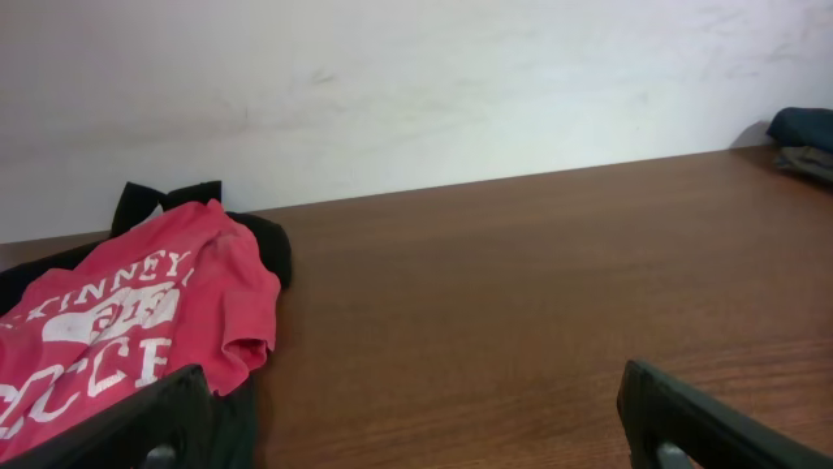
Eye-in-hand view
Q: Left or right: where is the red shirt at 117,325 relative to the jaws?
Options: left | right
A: left
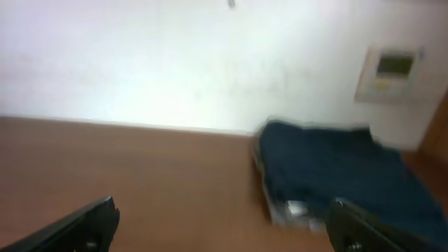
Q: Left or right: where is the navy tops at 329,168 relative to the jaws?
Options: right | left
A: right
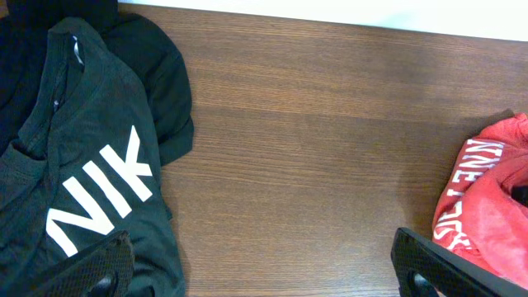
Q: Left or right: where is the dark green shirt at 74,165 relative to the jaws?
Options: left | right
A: left
